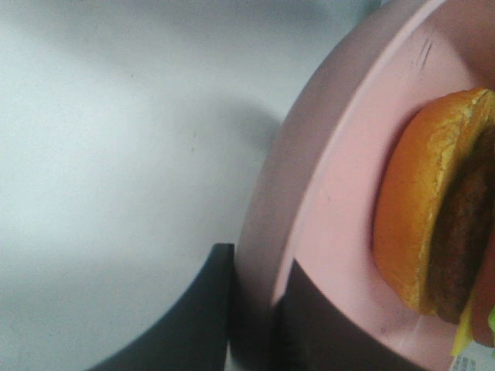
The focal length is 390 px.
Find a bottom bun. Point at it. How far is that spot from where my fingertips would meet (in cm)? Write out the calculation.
Where the fingertips would meet: at (248, 271), depth ≈ 12.0 cm
Bottom bun: at (418, 209), depth ≈ 14.4 cm
Ahead = object depth − fingertip depth = 14.4 − 12.0 = 2.4 cm
Right of the fingertips ≈ 6.3 cm
Down from the fingertips ≈ -1.7 cm
Total distance = √(ahead² + right² + down²) = √(2.4² + 6.3² + (-1.7)²) = 7.0 cm
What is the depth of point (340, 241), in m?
0.144
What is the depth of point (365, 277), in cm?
15.7
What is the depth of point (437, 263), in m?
0.147
